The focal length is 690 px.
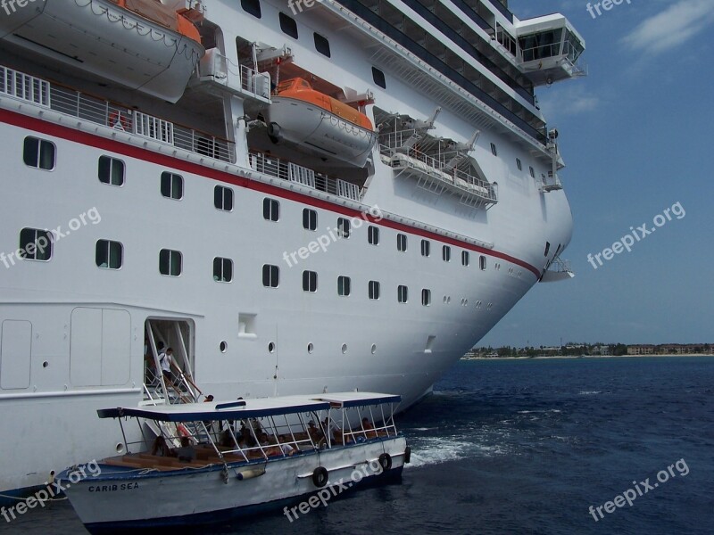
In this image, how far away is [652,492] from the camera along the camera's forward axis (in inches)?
574

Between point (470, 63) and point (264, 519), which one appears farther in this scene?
point (470, 63)

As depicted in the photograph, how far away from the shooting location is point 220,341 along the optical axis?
13.9 meters

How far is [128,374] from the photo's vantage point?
39.7 feet

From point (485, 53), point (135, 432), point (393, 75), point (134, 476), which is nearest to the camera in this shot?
point (134, 476)

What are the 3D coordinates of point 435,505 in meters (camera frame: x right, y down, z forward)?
(1.49, 4.50, 13.06)

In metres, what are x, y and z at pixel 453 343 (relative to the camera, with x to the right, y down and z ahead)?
(3.15, 2.48, 22.45)

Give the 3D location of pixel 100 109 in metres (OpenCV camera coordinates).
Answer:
(-5.09, -3.15, 13.70)

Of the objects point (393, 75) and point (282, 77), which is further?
point (393, 75)

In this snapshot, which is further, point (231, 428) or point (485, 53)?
point (485, 53)

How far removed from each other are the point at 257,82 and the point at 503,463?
35.4 ft

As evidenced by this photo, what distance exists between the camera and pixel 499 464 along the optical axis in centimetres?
1664

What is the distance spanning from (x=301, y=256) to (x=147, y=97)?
4825 mm

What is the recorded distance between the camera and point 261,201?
15188mm

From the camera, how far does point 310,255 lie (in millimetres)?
16297

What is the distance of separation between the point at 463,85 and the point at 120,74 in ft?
47.1

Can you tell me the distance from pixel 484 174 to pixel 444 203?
335cm

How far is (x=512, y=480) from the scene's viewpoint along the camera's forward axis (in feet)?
49.6

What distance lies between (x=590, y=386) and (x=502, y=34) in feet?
108

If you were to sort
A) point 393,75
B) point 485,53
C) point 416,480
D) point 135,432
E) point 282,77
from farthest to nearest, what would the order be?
point 485,53, point 393,75, point 282,77, point 416,480, point 135,432

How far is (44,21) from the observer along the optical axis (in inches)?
465

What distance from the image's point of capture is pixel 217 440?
1310 centimetres

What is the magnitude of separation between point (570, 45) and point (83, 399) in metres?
25.6
